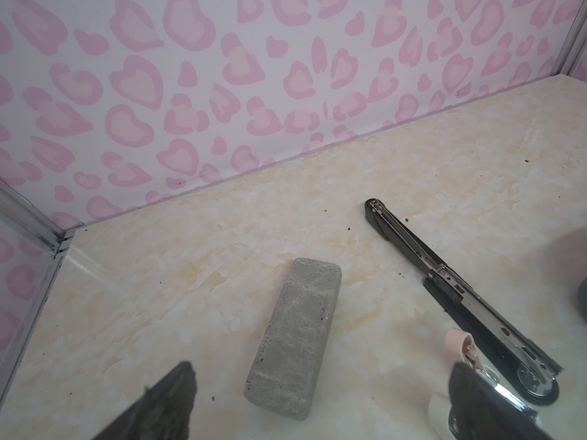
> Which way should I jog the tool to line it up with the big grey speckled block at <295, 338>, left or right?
Left
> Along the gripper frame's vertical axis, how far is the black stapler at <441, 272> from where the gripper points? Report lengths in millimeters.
102 millimeters down
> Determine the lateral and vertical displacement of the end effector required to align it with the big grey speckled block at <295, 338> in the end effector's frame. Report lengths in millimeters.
23 millimeters left; 142 millimeters down
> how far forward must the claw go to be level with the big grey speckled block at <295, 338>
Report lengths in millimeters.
Roughly 144 millimeters
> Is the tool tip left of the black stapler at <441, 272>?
Yep
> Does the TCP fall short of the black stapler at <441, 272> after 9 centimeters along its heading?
Yep
